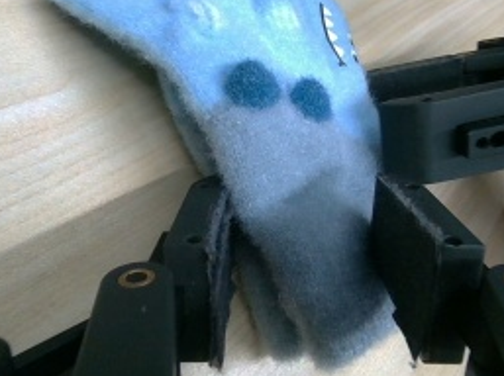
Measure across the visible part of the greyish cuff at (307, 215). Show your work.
Actual size ≈ 5.9 cm
Opposite edges: (270, 73), (345, 361)
Size in the image = √((345 - 270)² + (361 - 73)²) = 298 px
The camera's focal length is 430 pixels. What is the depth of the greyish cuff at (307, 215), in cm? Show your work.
Distance from the camera = focal length · actual size / size in the image = 430 · 5.9 / 298 = 8.5 cm
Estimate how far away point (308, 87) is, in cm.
9.5
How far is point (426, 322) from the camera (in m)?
0.069
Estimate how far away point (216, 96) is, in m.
0.082
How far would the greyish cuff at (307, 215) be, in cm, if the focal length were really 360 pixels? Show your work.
Distance from the camera = focal length · actual size / size in the image = 360 · 5.9 / 298 = 7.1 cm
